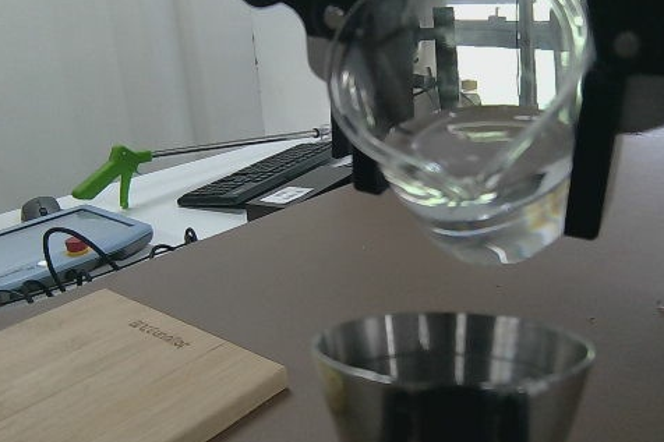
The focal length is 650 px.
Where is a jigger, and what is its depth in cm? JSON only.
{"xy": [455, 405], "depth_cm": 9.1}
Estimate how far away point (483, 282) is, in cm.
61.2
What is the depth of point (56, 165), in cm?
252.4
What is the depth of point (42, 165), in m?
2.49
